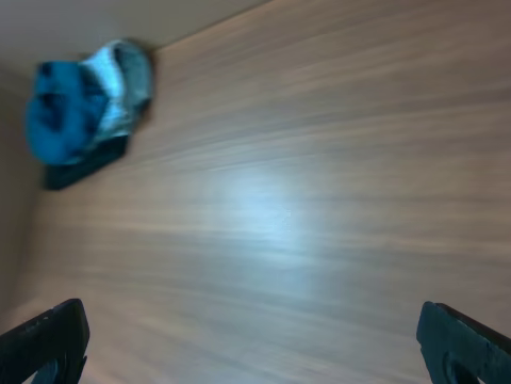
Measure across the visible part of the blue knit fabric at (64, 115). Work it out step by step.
True size ≈ 21.4 cm
Edge pixels: (51, 165), (78, 64)
Apparent size = √((78 − 51)² + (165 − 64)²) = 105 px
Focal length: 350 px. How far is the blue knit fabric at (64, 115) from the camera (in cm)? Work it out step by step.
Distance = focal length × true size / apparent size = 350 × 21.4 / 105 = 71.3 cm
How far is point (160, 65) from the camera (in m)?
0.697
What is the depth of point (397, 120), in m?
0.387
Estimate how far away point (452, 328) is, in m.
0.080
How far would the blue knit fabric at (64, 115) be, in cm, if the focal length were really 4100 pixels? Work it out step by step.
Distance = focal length × true size / apparent size = 4100 × 21.4 / 105 = 835.6 cm
